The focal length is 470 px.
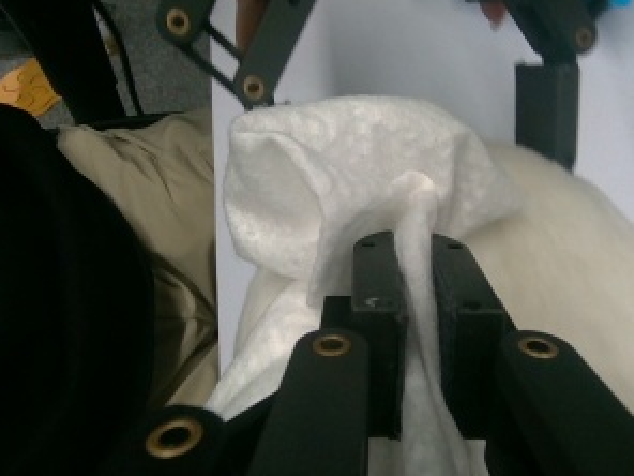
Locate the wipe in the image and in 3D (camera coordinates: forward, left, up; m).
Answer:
(356, 172), at (0.115, -0.010, 0.016)

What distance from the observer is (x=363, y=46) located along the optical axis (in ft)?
0.905

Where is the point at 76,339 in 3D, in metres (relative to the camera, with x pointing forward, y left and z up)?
(0.278, 0.136, -0.058)

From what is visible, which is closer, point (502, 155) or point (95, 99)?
point (502, 155)

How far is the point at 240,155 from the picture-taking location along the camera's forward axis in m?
0.114

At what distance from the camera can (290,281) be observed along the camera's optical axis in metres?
0.122

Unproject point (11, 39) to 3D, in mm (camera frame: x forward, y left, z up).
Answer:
(1199, 741, 484)

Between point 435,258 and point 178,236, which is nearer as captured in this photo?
point 435,258

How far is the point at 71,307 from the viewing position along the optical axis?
283 millimetres

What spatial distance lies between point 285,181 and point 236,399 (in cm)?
5.0

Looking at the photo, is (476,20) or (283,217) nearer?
(283,217)

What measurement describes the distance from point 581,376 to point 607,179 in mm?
215

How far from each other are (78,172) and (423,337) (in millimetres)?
336

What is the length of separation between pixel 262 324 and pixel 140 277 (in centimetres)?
25.0

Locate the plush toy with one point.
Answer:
[592, 301]

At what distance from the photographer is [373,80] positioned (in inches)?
10.48

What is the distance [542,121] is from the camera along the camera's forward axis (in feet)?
0.480

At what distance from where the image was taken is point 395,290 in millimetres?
81

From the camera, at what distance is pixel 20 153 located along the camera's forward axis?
0.321m
